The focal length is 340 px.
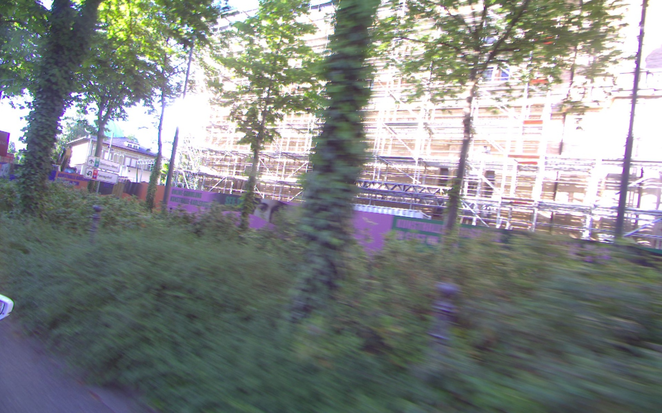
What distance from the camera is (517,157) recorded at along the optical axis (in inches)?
642

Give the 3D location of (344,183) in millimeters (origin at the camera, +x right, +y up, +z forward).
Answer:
(102, 256, 2813)

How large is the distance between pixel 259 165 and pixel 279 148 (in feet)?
55.5

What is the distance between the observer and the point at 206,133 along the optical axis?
104 ft

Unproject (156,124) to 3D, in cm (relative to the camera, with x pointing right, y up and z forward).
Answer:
(-754, 376, 1456)

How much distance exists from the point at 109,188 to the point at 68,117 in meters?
14.9

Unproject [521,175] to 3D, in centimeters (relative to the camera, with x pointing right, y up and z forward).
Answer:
(1060, 218, 1910)

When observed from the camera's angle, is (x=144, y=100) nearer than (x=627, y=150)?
No

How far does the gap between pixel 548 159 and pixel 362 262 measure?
15.0m

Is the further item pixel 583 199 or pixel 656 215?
pixel 583 199

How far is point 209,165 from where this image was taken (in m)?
31.9

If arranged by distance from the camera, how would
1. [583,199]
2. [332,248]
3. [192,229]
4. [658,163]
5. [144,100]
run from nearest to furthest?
[332,248]
[192,229]
[144,100]
[658,163]
[583,199]

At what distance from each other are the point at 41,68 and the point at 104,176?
12.6 metres

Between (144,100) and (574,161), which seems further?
(574,161)

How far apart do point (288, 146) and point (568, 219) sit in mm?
17769

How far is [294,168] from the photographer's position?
85.0 feet

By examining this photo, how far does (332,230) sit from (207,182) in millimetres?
31380

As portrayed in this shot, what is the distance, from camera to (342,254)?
9.18ft

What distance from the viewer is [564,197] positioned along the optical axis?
1743cm

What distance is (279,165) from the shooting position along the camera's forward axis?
2761 centimetres

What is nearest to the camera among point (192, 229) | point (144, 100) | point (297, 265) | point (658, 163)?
point (297, 265)

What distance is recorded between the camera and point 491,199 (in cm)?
1738

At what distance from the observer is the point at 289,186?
2583 cm
